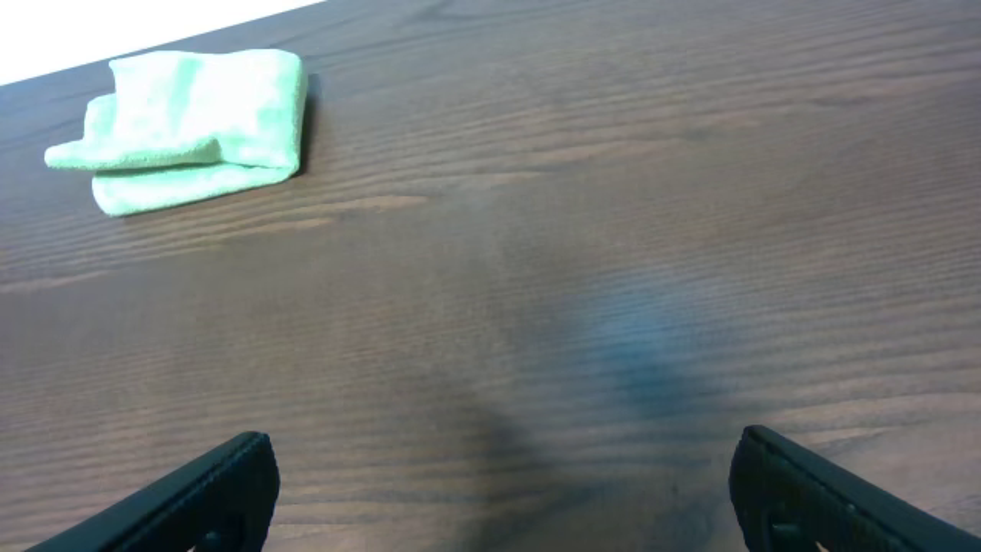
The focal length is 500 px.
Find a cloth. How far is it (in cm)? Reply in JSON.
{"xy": [192, 132], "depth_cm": 34.2}
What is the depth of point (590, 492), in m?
0.194
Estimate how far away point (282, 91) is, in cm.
35.6
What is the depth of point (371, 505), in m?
0.208
